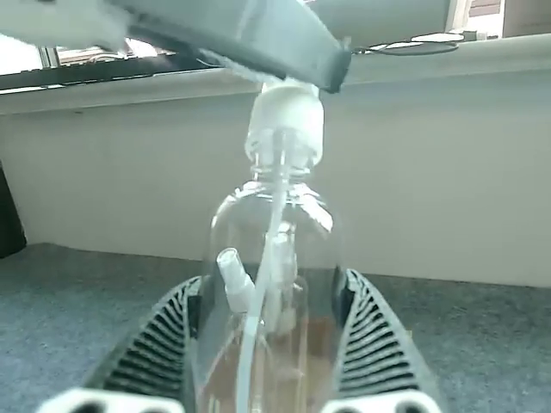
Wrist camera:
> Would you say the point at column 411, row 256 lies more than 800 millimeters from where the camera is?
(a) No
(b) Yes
a
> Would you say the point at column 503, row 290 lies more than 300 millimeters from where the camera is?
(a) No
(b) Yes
b
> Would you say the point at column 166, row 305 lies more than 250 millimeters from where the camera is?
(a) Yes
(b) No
b
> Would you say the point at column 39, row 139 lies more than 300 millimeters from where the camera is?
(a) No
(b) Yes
b
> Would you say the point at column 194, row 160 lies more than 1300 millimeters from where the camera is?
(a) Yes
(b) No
b
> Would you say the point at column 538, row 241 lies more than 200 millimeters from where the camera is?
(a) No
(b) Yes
b
